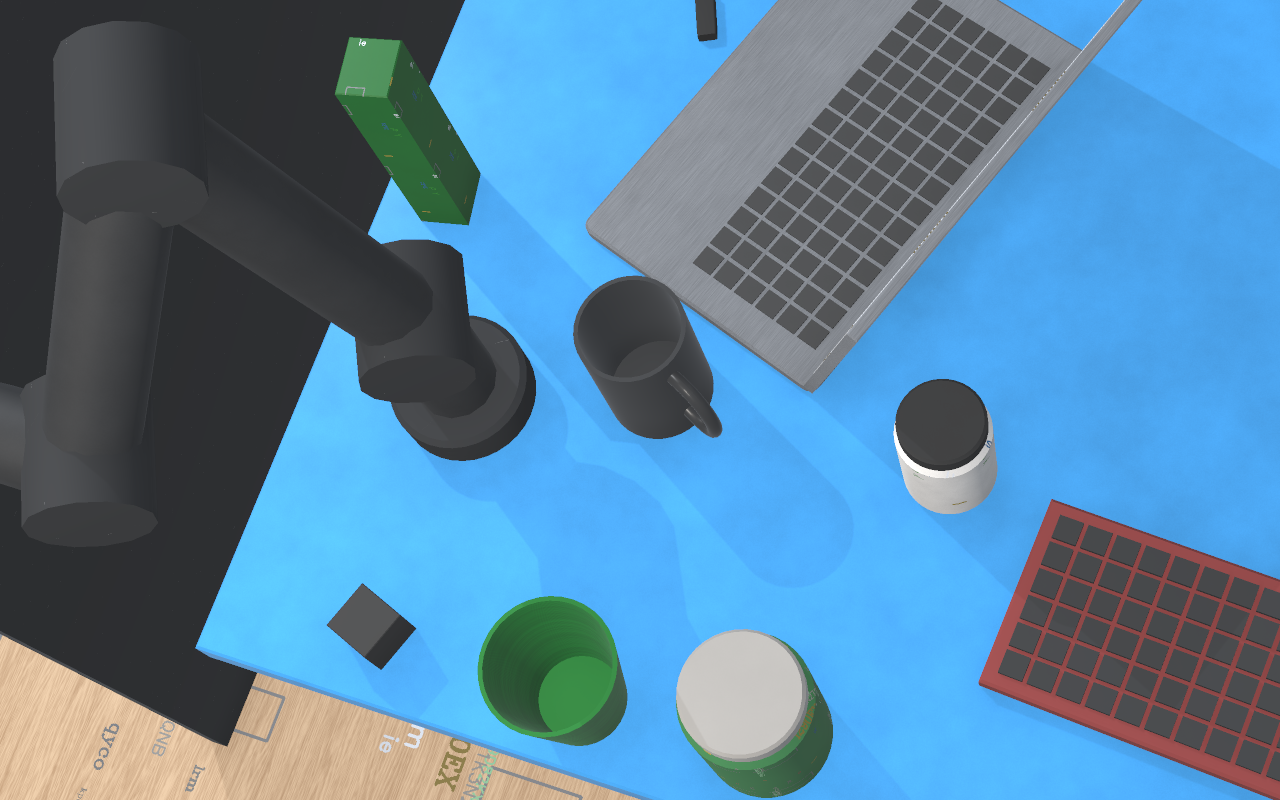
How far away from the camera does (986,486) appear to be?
4.332ft

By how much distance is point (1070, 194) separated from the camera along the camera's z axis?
4.624 ft

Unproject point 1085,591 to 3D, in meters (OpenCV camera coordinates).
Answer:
(0.282, 0.121, 1.294)

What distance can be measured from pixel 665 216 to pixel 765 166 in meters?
0.079

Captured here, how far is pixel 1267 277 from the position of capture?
4.464 feet

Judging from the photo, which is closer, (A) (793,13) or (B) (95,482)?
(B) (95,482)

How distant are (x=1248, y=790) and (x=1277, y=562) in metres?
0.147

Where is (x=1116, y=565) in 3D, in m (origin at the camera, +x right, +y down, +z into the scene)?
(0.302, 0.105, 1.296)

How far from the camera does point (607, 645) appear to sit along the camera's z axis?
4.250ft

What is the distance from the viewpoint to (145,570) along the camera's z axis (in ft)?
6.490

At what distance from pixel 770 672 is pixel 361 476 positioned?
1.230ft

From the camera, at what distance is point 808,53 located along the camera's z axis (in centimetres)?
147.5

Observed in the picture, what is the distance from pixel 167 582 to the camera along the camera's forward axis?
2.025 m

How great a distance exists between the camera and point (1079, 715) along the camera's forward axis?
1.270 metres

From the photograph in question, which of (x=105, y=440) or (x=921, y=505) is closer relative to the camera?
(x=105, y=440)

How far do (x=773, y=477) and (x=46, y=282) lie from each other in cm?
68.6
